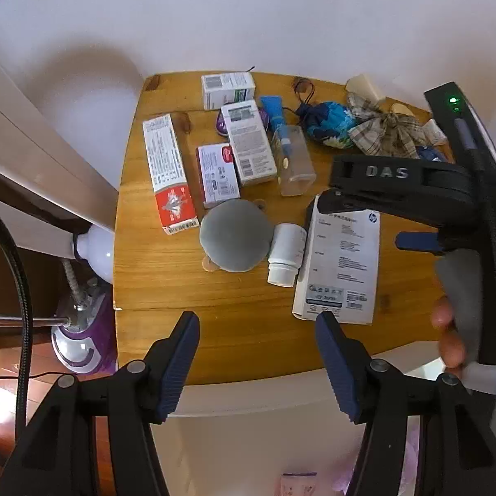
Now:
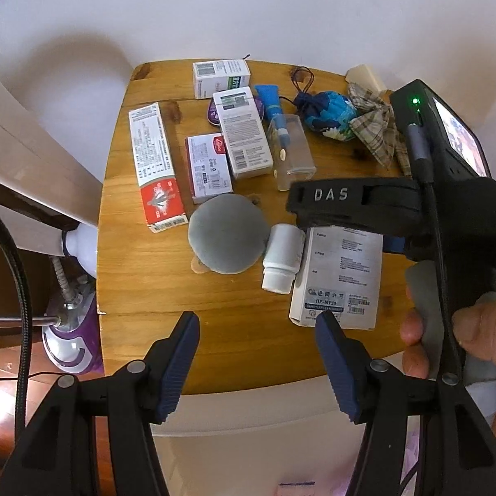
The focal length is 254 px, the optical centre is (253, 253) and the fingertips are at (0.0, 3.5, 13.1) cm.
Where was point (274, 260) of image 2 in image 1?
[280, 256]
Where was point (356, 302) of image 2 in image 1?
[354, 298]
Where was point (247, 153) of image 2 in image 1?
[253, 162]
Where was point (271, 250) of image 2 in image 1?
[276, 248]
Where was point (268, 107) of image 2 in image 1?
[272, 118]
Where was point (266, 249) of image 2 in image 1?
[271, 249]
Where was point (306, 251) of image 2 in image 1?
[307, 251]
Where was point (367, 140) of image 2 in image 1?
[365, 147]
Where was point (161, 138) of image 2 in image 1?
[173, 148]
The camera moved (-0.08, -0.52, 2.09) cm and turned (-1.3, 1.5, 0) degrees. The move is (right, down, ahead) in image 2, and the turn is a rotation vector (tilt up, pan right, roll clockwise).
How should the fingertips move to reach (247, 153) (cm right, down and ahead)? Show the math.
Match in image 1: (253, 162)
Lens distortion: small
Without the rotation = (253, 162) rotated by (1.3, -1.5, 0) degrees = (246, 155)
Parallax in y = 155 - 153 = 2 px, too small to triangulate
Depth: about 21.4 cm
Right of the camera: about -0.5 cm
Down from the camera: about -8.8 cm
Offset = (right, down, depth) - fingertips = (-0.5, -8.8, 21.4) - (0.0, 3.5, 13.1) = (-0.5, -12.3, 8.3) cm
Is that point where the fingertips would close? no
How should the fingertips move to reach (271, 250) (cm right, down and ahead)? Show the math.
Match in image 1: (276, 248)
Lens distortion: small
Without the rotation = (276, 248) rotated by (1.3, -1.5, 0) degrees = (269, 242)
Parallax in y = 242 - 250 = -8 px, too small to triangulate
Depth: about 20.7 cm
Right of the camera = (x - centre x) * depth / focal length = (271 - 253) * 20.7 / 254 = 1.5 cm
Down from the camera = (y - centre y) * depth / focal length = (250 - 253) * 20.7 / 254 = -0.2 cm
Offset = (right, down, depth) - fingertips = (1.5, -0.2, 20.7) - (0.0, 3.5, 13.1) = (1.5, -3.7, 7.6) cm
Is that point where the fingertips would close? no
